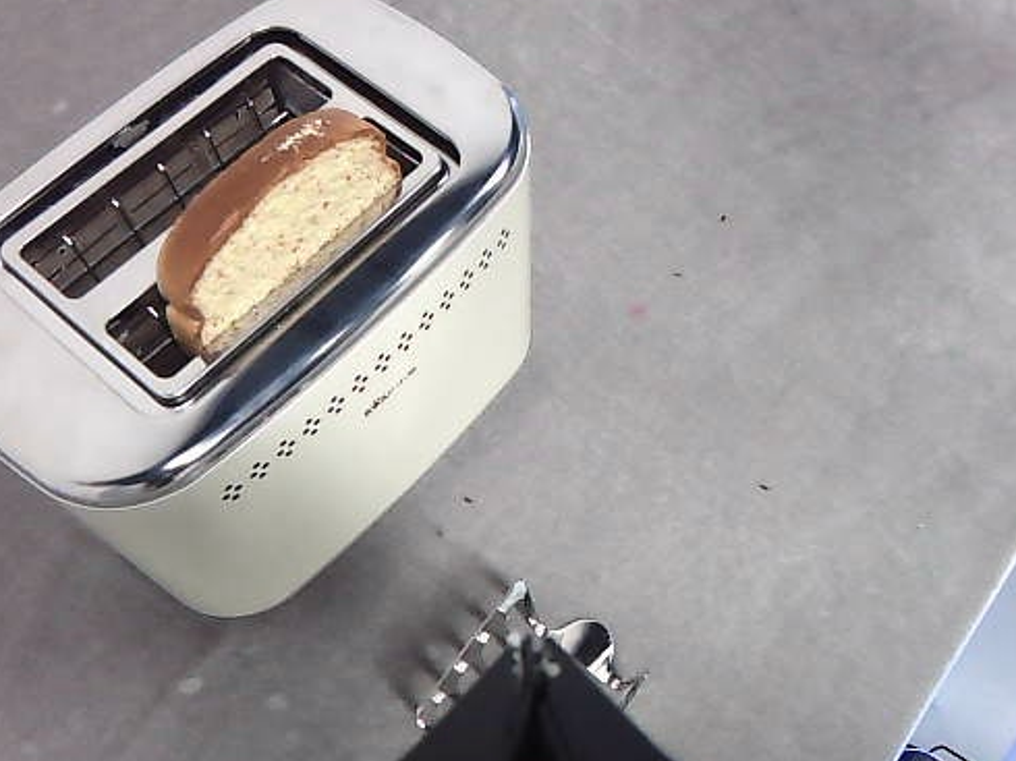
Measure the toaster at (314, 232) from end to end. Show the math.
True span ≈ 25.0 cm
Endpoints: (42, 490), (486, 70)
Span in pixels = √((486 - 42)² + (490 - 70)²) = 611 px
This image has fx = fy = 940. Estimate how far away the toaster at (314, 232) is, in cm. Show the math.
Depth = focal length × true span / span in pixels = 940 × 25.0 / 611 = 38.5 cm
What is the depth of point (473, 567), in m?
0.51
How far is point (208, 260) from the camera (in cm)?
32.8
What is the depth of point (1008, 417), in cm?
54.4
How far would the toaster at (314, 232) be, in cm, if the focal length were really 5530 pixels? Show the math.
Depth = focal length × true span / span in pixels = 5530 × 25.0 / 611 = 226.3 cm
